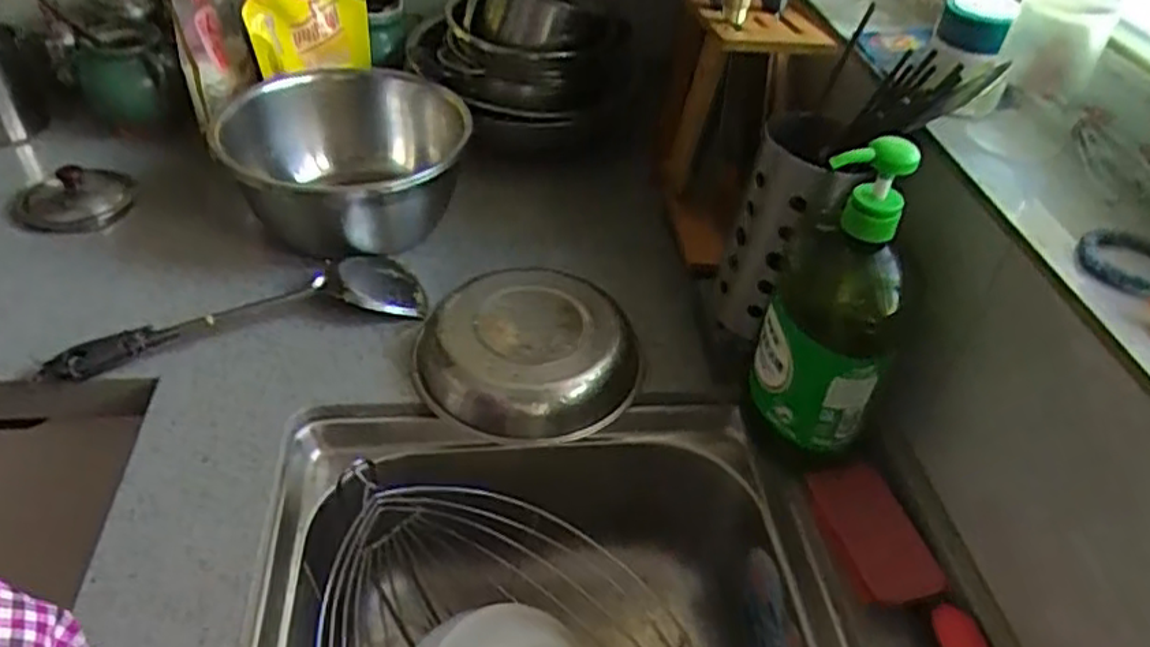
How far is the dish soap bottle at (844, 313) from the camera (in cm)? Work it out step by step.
Edges: (894, 134), (790, 443)
Physical size: about 23.5 cm
Size in pixels = sqrt((894 - 790)^2 + (443 - 134)^2) = 326 px
Focal length: about 790 px
Depth = focal length * physical size / size in pixels = 790 * 23.5 / 326 = 56.9 cm
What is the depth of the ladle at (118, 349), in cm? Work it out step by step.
Edges: (41, 364), (425, 293)
Physical size: about 35.3 cm
Size in pixels = sqrt((425 - 41)^2 + (364 - 293)^2) = 391 px
Depth = focal length * physical size / size in pixels = 790 * 35.3 / 391 = 71.3 cm
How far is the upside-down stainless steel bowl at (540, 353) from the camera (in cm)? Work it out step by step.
Edges: (413, 356), (640, 356)
Physical size: about 20.3 cm
Size in pixels = 640 - 413 = 227 px
Depth = focal length * physical size / size in pixels = 790 * 20.3 / 227 = 70.6 cm
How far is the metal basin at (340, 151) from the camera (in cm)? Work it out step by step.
Edges: (209, 138), (470, 138)
Physical size: about 27.6 cm
Size in pixels = 470 - 209 = 261 px
Depth = focal length * physical size / size in pixels = 790 * 27.6 / 261 = 83.5 cm
